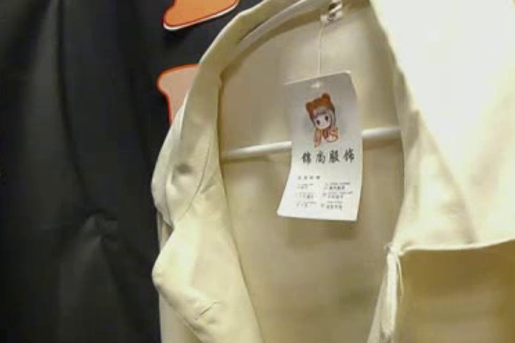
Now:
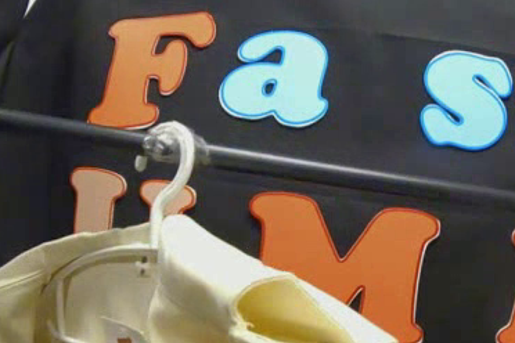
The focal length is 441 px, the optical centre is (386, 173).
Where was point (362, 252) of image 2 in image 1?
hidden
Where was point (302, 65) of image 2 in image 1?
out of view
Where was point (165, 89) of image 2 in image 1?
out of view
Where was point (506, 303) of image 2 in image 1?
out of view
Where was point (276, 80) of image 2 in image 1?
out of view
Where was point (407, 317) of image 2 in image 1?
out of view
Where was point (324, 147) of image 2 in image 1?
out of view
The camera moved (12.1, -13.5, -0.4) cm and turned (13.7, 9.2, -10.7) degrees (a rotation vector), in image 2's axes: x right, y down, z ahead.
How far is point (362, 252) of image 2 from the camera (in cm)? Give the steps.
Match in image 1: hidden, so can't triangulate
Depth by eye ≈ 80.2 cm
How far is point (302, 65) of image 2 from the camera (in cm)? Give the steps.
Match in image 1: out of view, so can't triangulate
Depth by eye ≈ 93.0 cm
